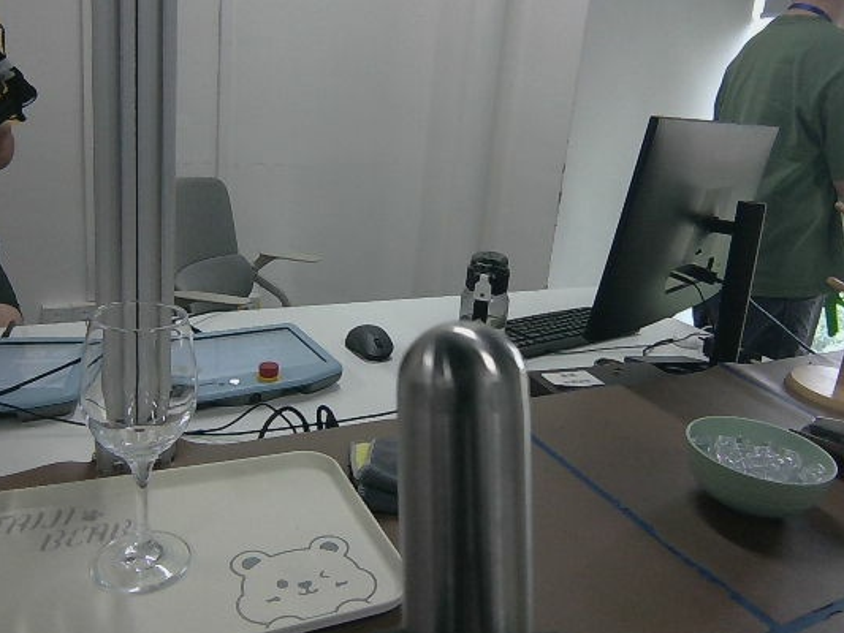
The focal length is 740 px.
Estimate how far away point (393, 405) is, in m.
1.096
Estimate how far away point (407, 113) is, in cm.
280.1
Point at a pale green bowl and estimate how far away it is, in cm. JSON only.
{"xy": [751, 494], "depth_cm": 65.8}
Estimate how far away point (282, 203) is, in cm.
271.8
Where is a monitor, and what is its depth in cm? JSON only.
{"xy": [697, 166], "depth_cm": 106.7}
